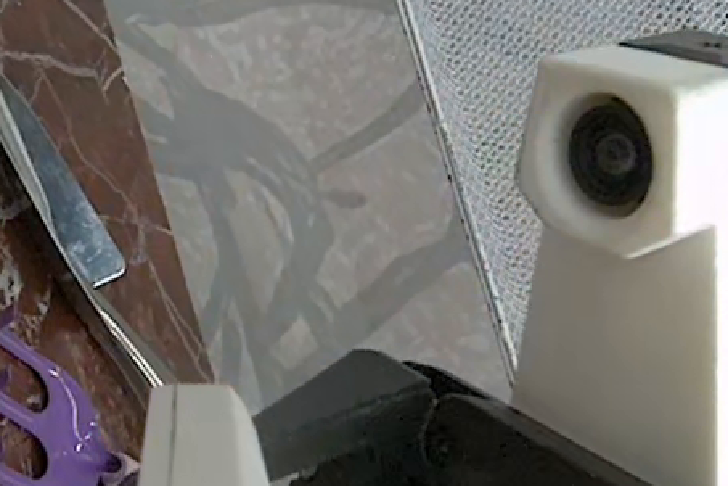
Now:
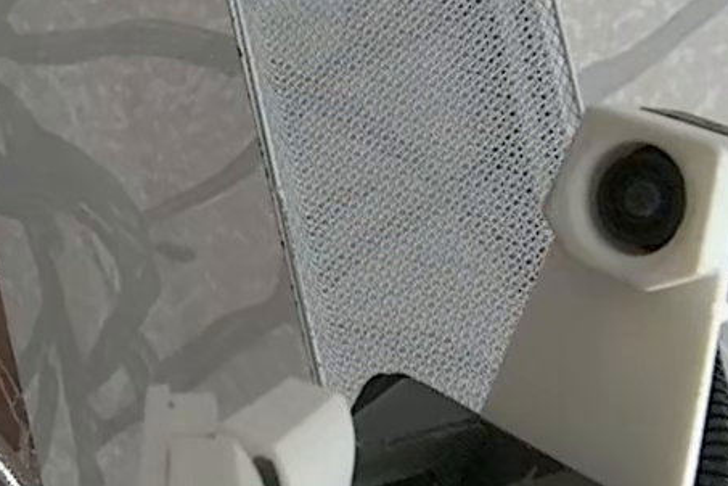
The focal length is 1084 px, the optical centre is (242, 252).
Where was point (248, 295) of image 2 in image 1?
[421, 235]
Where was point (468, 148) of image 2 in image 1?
hidden
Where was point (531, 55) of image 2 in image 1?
out of view
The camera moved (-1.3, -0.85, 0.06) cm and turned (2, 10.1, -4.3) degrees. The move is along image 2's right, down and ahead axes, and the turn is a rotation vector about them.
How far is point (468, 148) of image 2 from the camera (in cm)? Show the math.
Same point in image 1: hidden, so can't triangulate
Depth: about 68.0 cm
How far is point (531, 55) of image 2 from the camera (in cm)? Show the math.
Same point in image 1: out of view, so can't triangulate
Depth: about 65.7 cm
